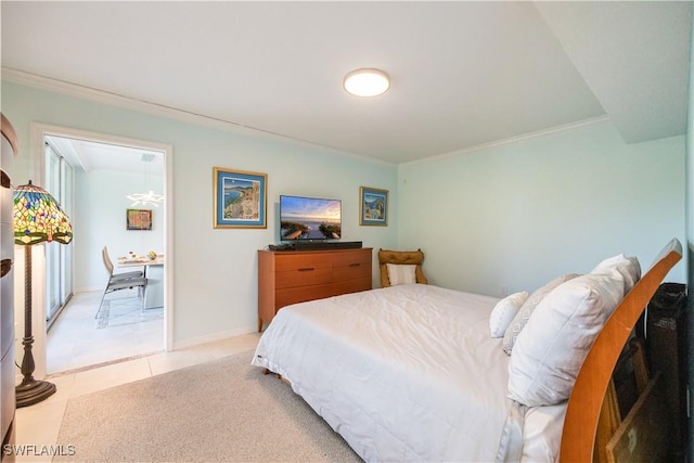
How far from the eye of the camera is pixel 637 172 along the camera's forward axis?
2.76 metres

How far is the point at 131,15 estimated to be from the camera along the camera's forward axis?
5.14 ft

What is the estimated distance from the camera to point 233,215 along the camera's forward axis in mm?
3289

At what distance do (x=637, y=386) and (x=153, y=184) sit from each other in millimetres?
7699

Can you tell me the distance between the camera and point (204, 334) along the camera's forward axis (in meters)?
3.09

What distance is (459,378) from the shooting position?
3.92 ft

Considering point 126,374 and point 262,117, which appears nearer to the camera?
point 126,374

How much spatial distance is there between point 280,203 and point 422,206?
2.33 m

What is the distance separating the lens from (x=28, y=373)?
2051 millimetres

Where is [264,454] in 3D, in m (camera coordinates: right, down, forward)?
(-0.45, 1.21, 1.53)

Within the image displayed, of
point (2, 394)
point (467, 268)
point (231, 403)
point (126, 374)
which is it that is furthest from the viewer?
point (467, 268)

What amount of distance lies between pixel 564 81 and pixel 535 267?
207 centimetres

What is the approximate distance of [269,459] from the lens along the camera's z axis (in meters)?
1.50

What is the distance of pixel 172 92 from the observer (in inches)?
96.3

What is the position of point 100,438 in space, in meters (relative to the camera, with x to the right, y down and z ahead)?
(-1.43, 1.20, 1.64)

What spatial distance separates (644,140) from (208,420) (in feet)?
14.2

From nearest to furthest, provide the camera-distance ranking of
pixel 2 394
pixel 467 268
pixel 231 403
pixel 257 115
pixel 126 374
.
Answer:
pixel 2 394 → pixel 231 403 → pixel 126 374 → pixel 257 115 → pixel 467 268

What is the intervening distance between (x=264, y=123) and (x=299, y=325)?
2252 millimetres

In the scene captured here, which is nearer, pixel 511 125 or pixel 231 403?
pixel 231 403

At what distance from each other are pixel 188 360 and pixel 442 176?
396 cm

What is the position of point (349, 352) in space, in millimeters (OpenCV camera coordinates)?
(15, 670, 1564)

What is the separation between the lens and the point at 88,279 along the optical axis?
18.1 feet
